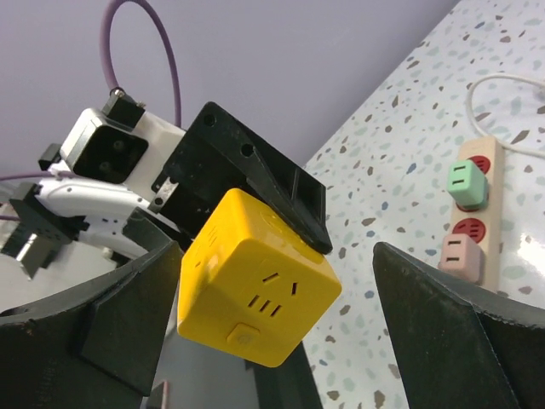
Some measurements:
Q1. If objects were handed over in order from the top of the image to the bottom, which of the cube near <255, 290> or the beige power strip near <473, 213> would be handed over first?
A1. the beige power strip

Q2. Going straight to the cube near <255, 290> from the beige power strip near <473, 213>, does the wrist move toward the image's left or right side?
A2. left

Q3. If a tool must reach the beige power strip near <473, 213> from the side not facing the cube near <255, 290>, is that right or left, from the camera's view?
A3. right

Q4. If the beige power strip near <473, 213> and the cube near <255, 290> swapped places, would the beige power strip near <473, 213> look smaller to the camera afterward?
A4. no

